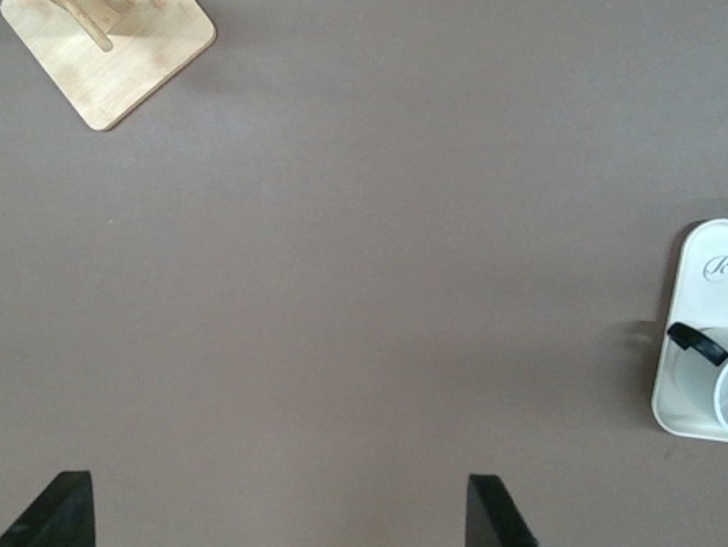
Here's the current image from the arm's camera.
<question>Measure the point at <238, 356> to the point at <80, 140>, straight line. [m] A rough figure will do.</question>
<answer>0.28 m</answer>
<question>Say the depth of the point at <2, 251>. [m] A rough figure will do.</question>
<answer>0.64 m</answer>
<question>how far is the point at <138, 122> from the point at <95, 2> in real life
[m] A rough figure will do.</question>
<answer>0.12 m</answer>
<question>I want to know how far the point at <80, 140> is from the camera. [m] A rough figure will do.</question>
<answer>0.63 m</answer>
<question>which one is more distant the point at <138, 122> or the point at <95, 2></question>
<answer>the point at <138, 122></answer>
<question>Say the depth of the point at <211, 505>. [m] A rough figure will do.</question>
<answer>0.68 m</answer>
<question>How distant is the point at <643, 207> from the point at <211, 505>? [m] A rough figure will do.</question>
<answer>0.55 m</answer>
